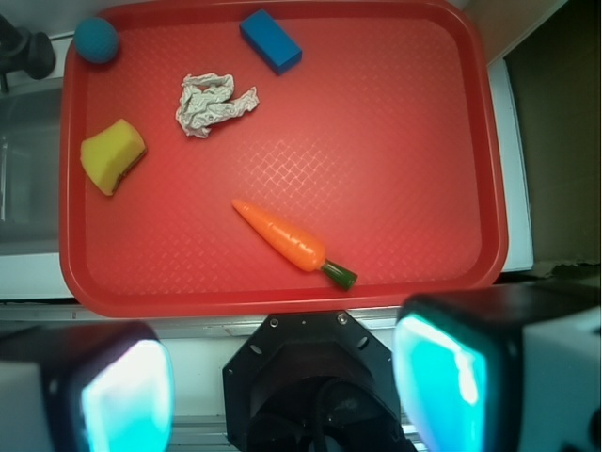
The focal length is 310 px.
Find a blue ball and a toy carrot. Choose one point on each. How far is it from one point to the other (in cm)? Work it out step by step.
Blue ball: at (97, 40), depth ≈ 26.8 cm
Toy carrot: at (287, 240), depth ≈ 27.4 cm
Offset across the image ≈ 25.6 cm
Depth offset = 27.4 − 26.8 = 0.6 cm
Straight-line distance = √(offset across the image² + depth offset²) = √(25.6² + 0.6²) = 25.6 cm
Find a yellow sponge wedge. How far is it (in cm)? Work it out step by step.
Location: (111, 155)
Opposite edges: (90, 178), (130, 125)
Size in the image = √((130 − 90)² + (178 − 125)²) = 66 px
Actual size ≈ 5.8 cm
Distance from the camera = focal length × actual size / size in the image = 310 × 5.8 / 66 = 27.2 cm
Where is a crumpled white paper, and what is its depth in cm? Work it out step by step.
Location: (212, 103)
Opposite edges: (180, 105), (256, 105)
Size in the image = 256 − 180 = 76 px
Actual size ≈ 6.8 cm
Distance from the camera = focal length × actual size / size in the image = 310 × 6.8 / 76 = 27.7 cm
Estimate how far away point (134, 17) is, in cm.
29.2
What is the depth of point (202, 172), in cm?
29.2
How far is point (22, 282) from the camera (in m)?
0.287
